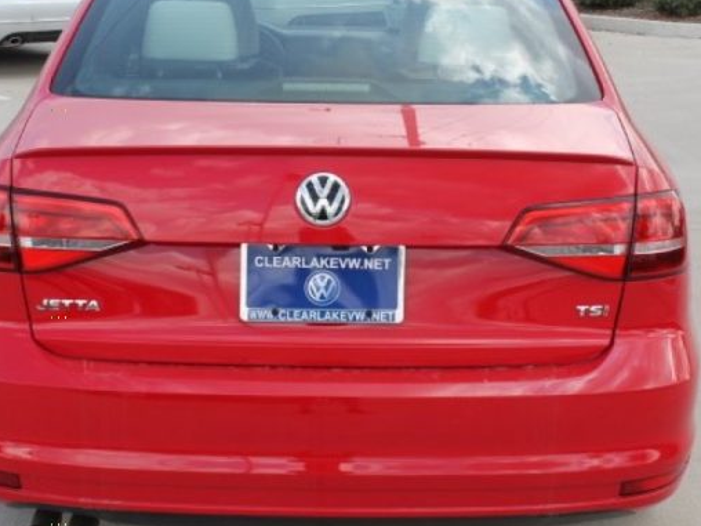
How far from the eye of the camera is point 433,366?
10.6 ft

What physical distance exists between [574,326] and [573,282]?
0.33 feet

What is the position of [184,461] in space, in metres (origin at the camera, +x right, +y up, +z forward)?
(-0.36, -0.43, 3.21)

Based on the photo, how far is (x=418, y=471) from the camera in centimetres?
322

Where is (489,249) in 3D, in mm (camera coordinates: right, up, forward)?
(302, 30, 3214)

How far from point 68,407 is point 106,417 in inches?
3.5

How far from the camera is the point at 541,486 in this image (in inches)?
129

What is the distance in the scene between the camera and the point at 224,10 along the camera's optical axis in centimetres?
403

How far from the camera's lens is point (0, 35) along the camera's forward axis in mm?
12364

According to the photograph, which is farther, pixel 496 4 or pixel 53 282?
pixel 496 4

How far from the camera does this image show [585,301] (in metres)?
3.29

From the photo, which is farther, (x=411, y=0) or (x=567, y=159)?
(x=411, y=0)

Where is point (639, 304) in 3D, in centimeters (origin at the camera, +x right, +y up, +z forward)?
(65, -9, 334)

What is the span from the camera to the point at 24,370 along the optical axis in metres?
3.26

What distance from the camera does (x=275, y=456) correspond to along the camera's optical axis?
3.21m

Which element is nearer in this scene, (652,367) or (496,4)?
(652,367)

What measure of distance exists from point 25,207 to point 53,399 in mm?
431

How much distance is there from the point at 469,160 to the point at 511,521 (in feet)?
2.67

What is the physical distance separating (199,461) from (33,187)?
0.71 m

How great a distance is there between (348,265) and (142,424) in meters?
0.57

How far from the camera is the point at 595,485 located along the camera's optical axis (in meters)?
3.31
